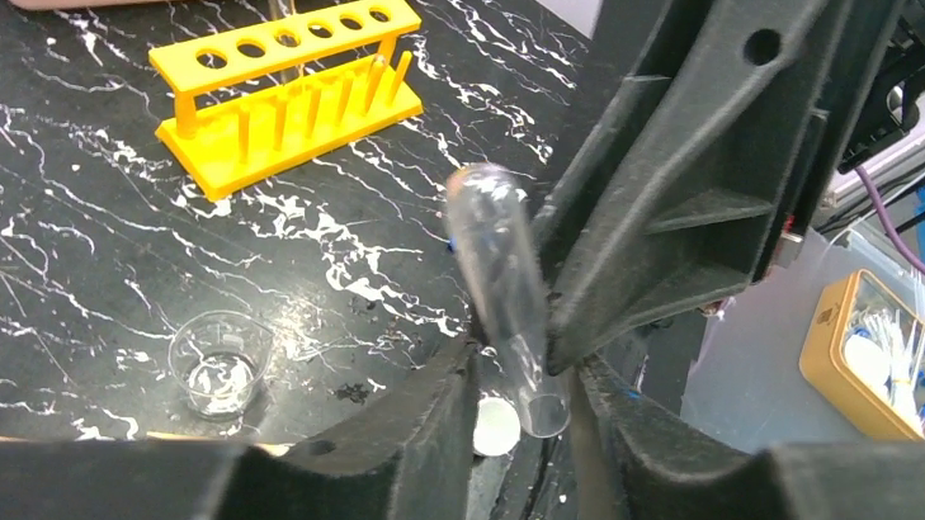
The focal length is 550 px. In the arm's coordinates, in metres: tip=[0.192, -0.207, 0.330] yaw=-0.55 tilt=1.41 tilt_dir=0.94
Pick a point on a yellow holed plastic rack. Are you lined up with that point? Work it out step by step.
Yellow holed plastic rack: at (240, 140)
Where the gripper would land, going straight down: (519, 344)
Error right in the picture ≈ -0.122 m
Error up in the picture ≈ 0.257 m
Picture right, in the arm's axes = (cos(yaw), sin(yaw)) = (cos(-0.55), sin(-0.55)) = (0.853, -0.523)
Picture up, in the arm's axes = (-sin(yaw), cos(yaw)) = (0.523, 0.853)
Move = error right × picture right + error up × picture up = -0.122 × (0.853, -0.523) + 0.257 × (0.523, 0.853) = (0.030, 0.283) m
Goal = tip + move = (0.192, -0.207) + (0.030, 0.283) = (0.222, 0.076) m
Distance to move = √(0.030² + 0.283²) = 0.285 m
Lined up (within 0.02 m)? 0.285 ≥ 0.02, so no
